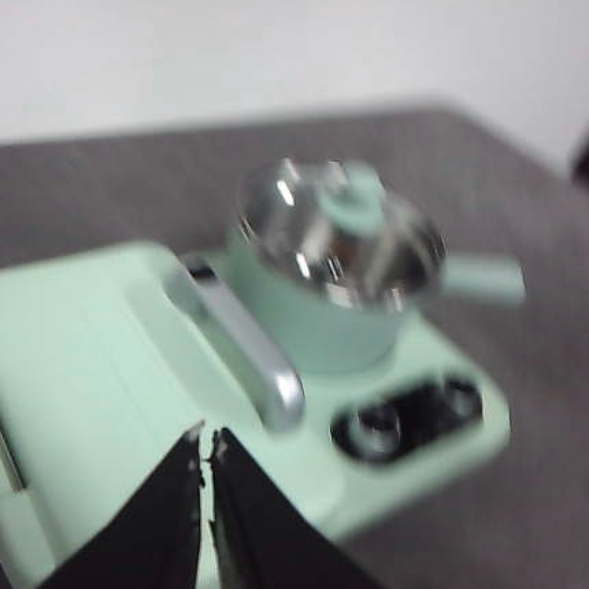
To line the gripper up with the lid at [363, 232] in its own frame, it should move 10.8 cm right and 3.7 cm down.
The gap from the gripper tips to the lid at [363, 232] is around 34.0 cm.
